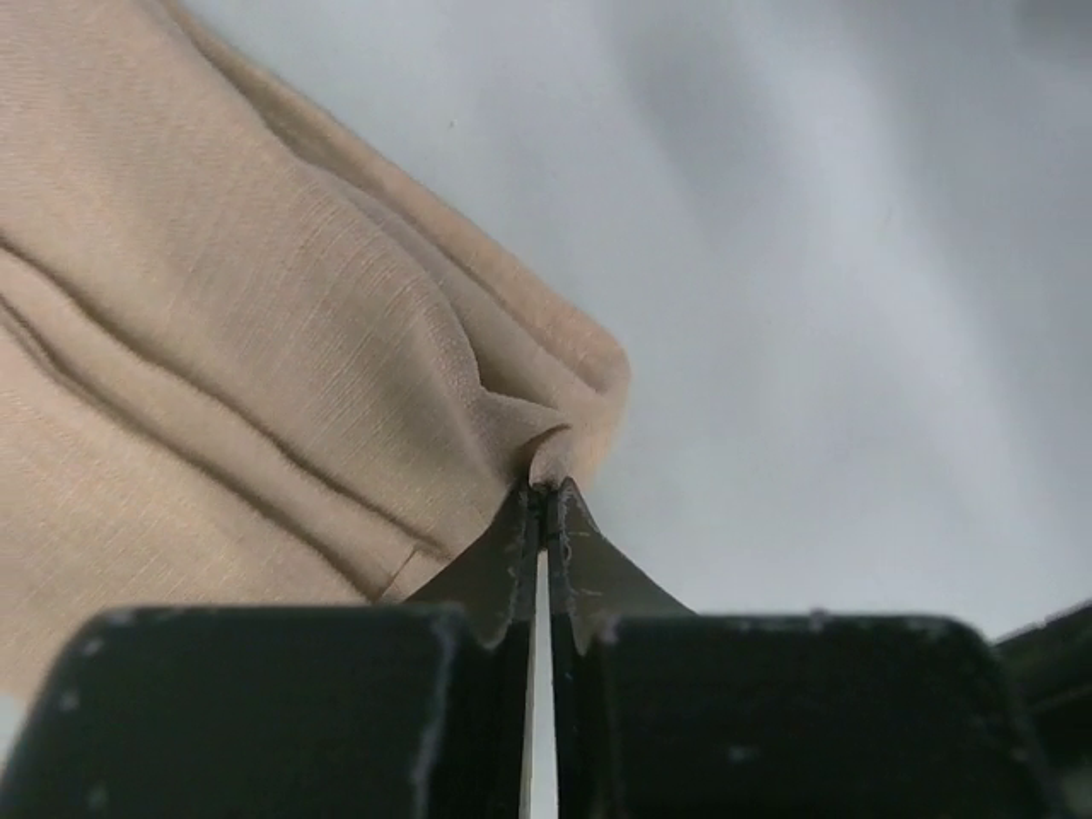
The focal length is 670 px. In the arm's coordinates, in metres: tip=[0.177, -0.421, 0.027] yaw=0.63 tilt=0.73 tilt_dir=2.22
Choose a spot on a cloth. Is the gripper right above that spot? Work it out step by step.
Cloth: pixel (282, 379)
Spot straight below the gripper: (545, 477)
Error right in the image ~ -0.062 m
Error up in the image ~ 0.025 m
Image right, in the arm's axes = (cos(yaw), sin(yaw)) = (cos(0.63), sin(0.63)) = (0.808, 0.589)
Image up, in the arm's axes = (-sin(yaw), cos(yaw)) = (-0.589, 0.808)
Move = error right * image right + error up * image up = -0.062 * (0.808, 0.589) + 0.025 * (-0.589, 0.808) = (-0.065, -0.016) m
Goal = tip + move = (0.177, -0.421) + (-0.065, -0.016) = (0.112, -0.437) m
Length of the move = sqrt((-0.065)**2 + (-0.016)**2) = 0.067 m
Lined up (within 0.02 m)? 0.067 >= 0.02, so no
